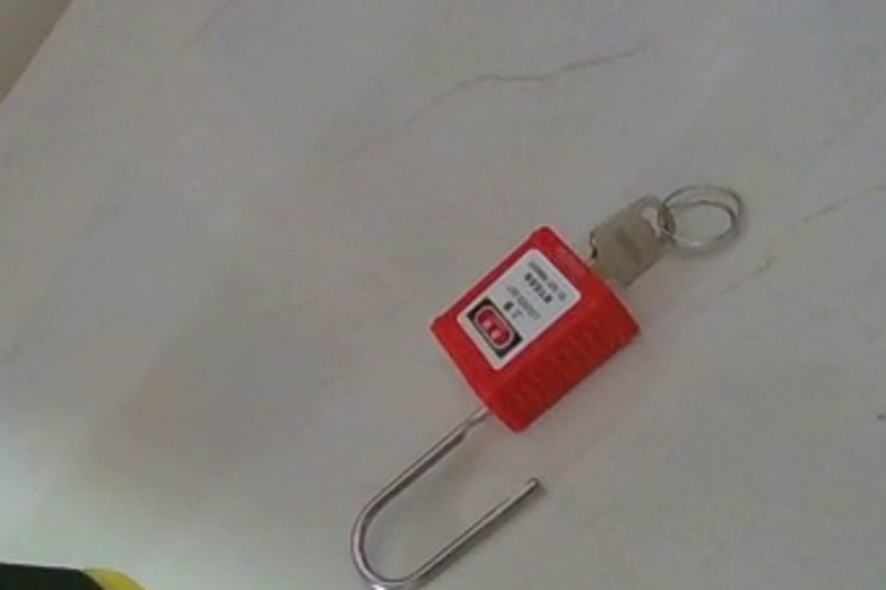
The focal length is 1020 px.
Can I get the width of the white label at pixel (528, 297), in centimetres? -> 3.0 cm
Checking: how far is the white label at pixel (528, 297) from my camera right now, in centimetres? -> 28.2 cm
